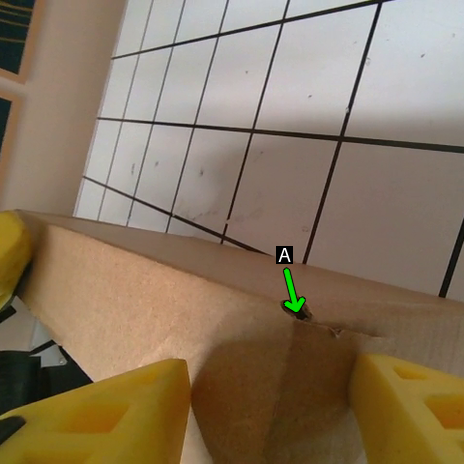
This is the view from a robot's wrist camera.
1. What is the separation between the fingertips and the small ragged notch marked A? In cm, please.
2.2
